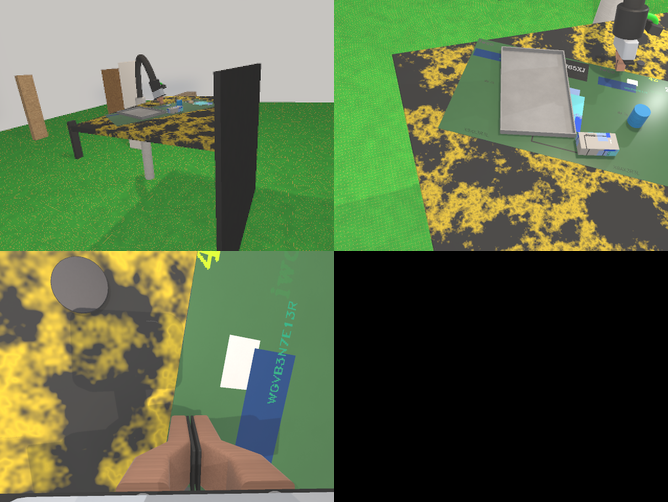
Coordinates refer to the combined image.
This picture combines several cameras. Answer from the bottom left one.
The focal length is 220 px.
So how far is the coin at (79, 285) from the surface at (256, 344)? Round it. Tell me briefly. About 9 cm apart.
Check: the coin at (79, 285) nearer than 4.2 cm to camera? No.
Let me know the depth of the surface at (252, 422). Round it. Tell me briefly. Close to 13 cm.
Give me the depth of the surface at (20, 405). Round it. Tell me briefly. I'd estimate 10 cm.
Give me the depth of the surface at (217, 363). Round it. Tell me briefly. 12 cm, roughly.
